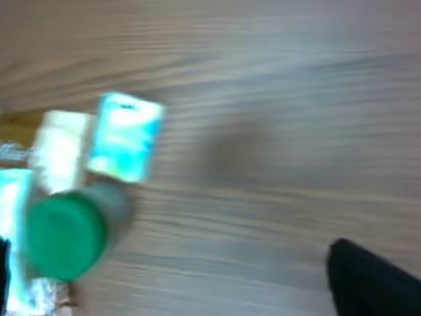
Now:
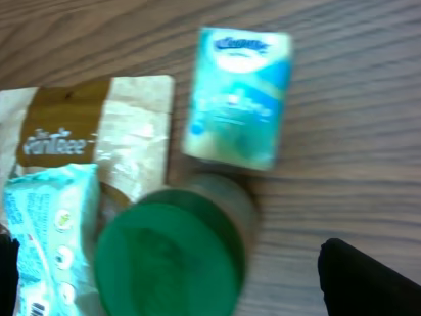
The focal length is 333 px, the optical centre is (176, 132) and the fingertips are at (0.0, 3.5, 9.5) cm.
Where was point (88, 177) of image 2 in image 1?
[24, 178]
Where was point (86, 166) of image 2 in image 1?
[24, 171]
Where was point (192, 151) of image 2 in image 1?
[91, 167]
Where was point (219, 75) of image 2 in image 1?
[111, 124]
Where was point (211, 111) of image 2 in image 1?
[105, 144]
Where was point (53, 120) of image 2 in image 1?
[3, 134]
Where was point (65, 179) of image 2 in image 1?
[9, 178]
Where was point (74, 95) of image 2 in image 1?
[17, 120]
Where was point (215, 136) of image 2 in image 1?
[105, 159]
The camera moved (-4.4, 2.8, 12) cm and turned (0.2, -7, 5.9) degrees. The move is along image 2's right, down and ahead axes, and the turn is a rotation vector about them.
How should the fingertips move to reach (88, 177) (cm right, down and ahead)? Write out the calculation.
Same point in image 1: (24, 178)
Lens distortion: small, but the parallax is too slight for a reliable depth
Estimated depth ≈ 18.0 cm
Right of the camera = (x - centre x) * depth / focal length = (88 - 176) * 18.0 / 333 = -4.8 cm
Down from the camera = (y - centre y) * depth / focal length = (177 - 132) * 18.0 / 333 = 2.4 cm
Offset = (right, down, depth) - fingertips = (-4.8, 2.4, 18.0) - (0.0, 3.5, 9.5) = (-4.8, -1.1, 8.5) cm
Would closing now pinch that exact spot? no
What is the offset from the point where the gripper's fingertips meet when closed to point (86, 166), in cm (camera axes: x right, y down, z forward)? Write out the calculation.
Same point in image 1: (24, 171)
Lens distortion: small, but the parallax is too slight for a reliable depth
Estimated depth ≈ 18.4 cm
Right of the camera = (x - centre x) * depth / focal length = (86 - 176) * 18.4 / 333 = -5.0 cm
Down from the camera = (y - centre y) * depth / focal length = (166 - 132) * 18.4 / 333 = 1.9 cm
Offset = (right, down, depth) - fingertips = (-5.0, 1.9, 18.4) - (0.0, 3.5, 9.5) = (-5.0, -1.6, 8.9) cm
Would closing now pinch that exact spot? no
